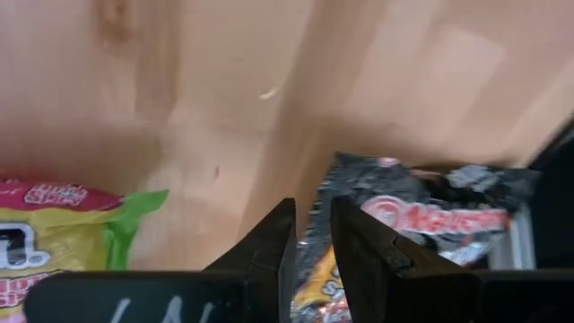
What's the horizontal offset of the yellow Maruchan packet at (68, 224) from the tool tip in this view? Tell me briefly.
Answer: From here, 3.0 in to the left.
